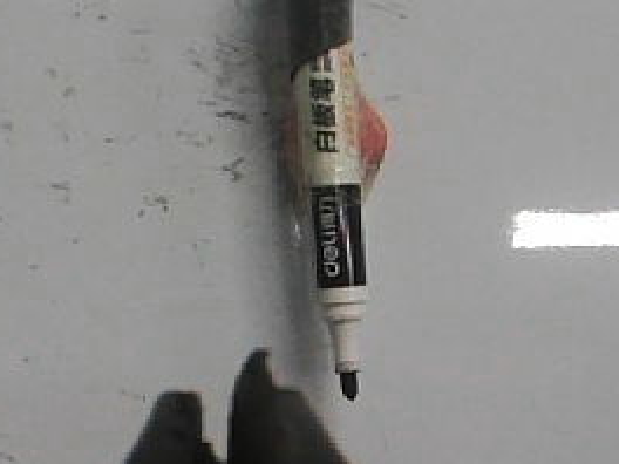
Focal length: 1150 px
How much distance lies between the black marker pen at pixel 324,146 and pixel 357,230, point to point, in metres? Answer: roughly 0.025m
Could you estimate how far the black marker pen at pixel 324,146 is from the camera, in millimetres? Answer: roughly 311mm
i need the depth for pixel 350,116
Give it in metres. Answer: roughly 0.314m
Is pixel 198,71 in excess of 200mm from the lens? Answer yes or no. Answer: yes
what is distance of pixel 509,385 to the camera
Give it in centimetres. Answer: roughly 33.6cm
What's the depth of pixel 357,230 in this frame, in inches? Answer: roughly 12.3in
